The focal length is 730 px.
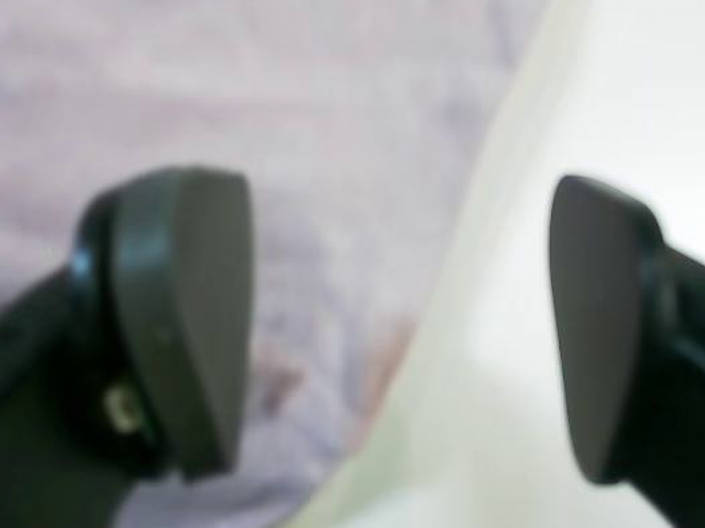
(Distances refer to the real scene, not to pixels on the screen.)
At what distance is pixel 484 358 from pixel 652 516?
58mm

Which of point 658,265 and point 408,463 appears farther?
point 408,463

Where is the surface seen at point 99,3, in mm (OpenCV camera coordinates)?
(-56, -58, 169)

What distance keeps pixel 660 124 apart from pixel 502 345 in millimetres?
67

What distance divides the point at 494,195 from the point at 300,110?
50 millimetres

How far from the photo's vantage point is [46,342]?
0.263 feet

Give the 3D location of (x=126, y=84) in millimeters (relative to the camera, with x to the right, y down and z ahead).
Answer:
(-50, -40, 169)

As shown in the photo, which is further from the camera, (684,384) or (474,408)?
(474,408)

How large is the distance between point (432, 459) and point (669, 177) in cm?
9.0

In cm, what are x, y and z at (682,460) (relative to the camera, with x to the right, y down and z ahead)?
(3.7, 2.2, 7.9)

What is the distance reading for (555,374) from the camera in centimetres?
17.3

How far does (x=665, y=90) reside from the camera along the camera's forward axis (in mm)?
178

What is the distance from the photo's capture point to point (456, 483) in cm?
17.1

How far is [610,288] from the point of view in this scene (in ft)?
0.29

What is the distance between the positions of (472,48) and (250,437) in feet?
0.34

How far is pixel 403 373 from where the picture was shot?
171mm

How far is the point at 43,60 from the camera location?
16.8 centimetres

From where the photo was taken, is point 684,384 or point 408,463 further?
point 408,463

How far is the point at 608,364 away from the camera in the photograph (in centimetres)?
8.9

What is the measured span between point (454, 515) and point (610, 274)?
101mm

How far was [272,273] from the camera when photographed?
0.17 meters
